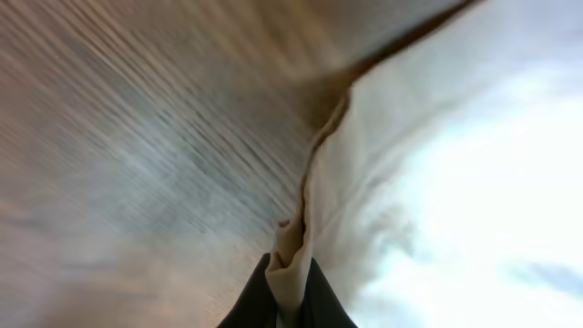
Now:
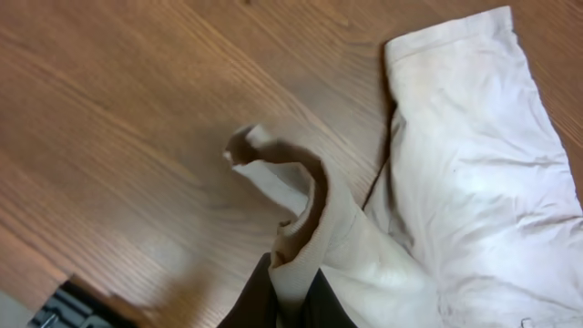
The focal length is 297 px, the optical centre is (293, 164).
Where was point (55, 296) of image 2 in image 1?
out of view
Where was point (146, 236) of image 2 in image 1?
out of view
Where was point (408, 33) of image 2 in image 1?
out of view
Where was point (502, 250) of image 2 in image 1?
out of view
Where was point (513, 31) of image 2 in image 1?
out of view
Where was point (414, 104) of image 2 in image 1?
out of view
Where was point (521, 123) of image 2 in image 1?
out of view
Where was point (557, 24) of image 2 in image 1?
out of view
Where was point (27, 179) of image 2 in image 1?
out of view
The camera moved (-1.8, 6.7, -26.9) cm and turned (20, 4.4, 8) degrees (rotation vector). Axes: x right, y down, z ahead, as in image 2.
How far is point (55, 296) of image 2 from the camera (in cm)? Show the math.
Match in image 1: out of view, so can't triangulate
Depth ≈ 37.3 cm
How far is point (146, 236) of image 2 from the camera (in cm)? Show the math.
Match in image 1: out of view, so can't triangulate
Depth ≈ 38.3 cm
